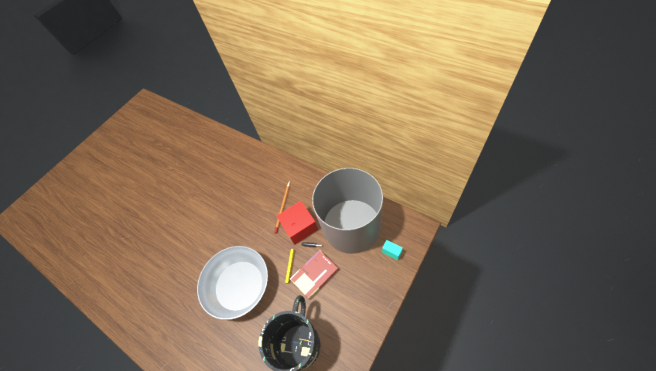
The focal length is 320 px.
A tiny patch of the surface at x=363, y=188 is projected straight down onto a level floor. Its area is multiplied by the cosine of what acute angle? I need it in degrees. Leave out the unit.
89
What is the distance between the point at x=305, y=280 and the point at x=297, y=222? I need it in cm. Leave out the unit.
12.6
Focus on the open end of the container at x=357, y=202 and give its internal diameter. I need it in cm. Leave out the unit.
13.5
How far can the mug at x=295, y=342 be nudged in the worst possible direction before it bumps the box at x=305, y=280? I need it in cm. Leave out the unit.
2.2
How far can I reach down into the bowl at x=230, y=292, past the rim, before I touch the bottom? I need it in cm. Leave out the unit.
3.8
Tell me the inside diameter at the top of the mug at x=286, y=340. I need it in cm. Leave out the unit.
8.6
